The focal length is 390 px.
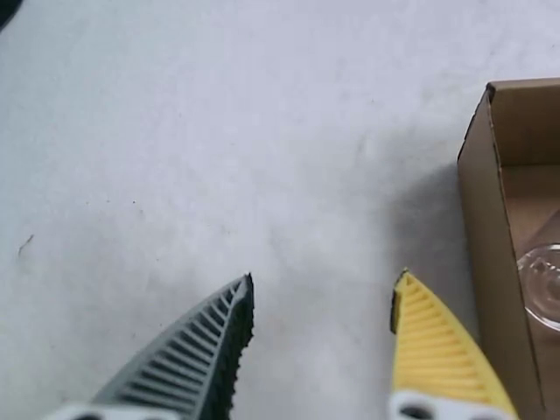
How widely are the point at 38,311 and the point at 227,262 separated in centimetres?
9.6

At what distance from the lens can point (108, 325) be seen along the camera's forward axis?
18.7 cm

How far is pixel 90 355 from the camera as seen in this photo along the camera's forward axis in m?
0.182

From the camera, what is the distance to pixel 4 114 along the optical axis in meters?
0.267

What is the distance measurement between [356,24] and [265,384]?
222 mm

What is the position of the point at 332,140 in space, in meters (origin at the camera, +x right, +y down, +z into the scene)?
(0.029, -0.039, 0.219)

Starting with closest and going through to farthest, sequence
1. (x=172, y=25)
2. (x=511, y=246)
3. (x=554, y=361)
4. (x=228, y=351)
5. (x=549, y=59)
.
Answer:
(x=228, y=351) < (x=511, y=246) < (x=554, y=361) < (x=549, y=59) < (x=172, y=25)

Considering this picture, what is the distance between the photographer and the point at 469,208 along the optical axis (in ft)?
0.579

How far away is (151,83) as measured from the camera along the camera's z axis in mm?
260

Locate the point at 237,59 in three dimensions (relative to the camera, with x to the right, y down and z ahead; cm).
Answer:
(-2.8, -9.9, 25.9)

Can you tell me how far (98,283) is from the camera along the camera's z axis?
19.8cm

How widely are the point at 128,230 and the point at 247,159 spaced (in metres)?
0.074

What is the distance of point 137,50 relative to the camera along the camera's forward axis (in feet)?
0.914

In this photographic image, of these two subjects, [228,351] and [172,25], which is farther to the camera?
[172,25]

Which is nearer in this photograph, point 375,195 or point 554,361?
point 554,361

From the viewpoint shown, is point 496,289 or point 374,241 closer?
point 496,289

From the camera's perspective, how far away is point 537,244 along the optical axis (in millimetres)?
175

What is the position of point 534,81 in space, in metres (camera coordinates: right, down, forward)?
(0.096, -0.049, 0.150)

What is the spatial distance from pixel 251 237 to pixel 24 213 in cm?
13.4

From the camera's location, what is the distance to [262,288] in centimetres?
18.5

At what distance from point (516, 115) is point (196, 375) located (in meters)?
0.158

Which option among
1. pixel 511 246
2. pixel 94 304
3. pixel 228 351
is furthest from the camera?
pixel 94 304

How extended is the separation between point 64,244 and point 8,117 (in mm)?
118
